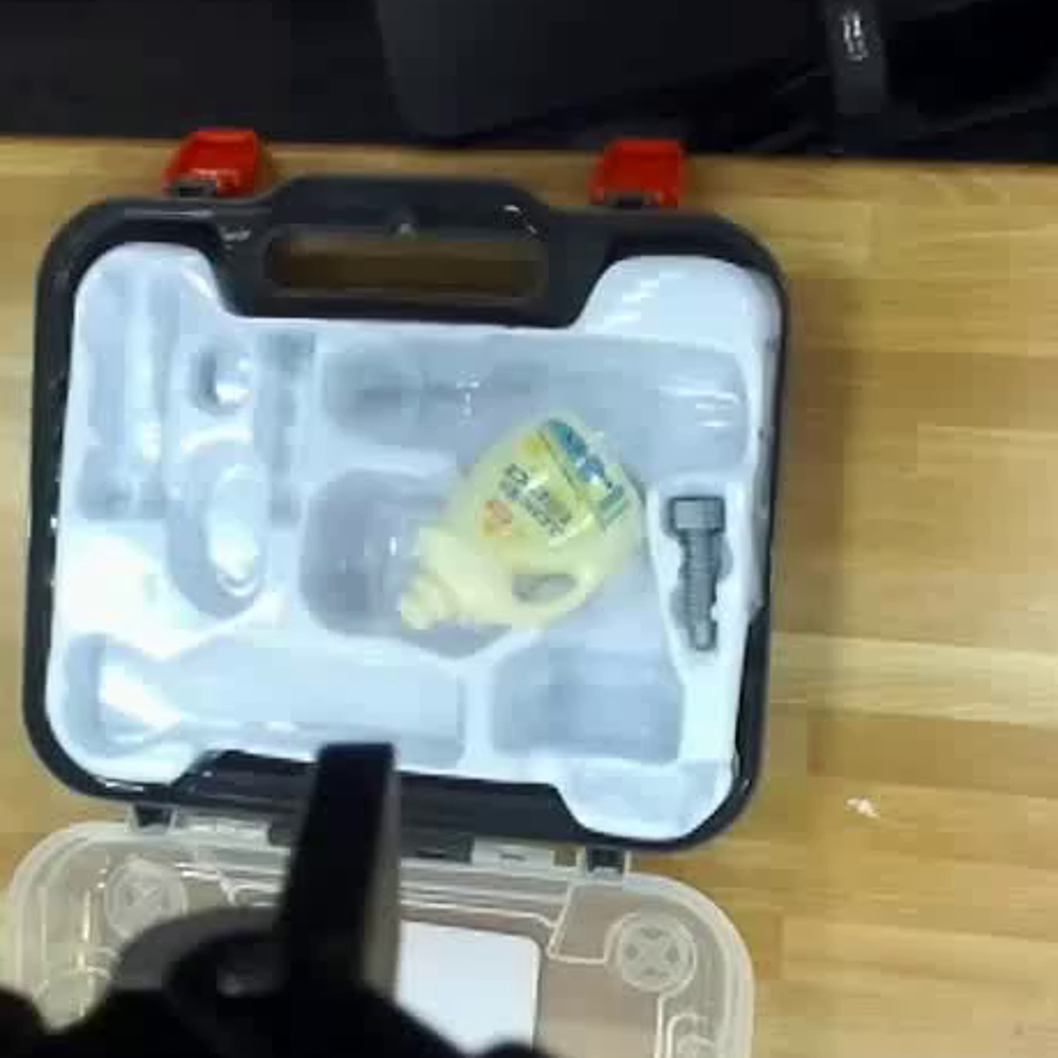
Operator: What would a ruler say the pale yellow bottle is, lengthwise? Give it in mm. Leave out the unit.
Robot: 87
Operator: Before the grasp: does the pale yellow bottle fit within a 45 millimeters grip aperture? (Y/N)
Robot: N
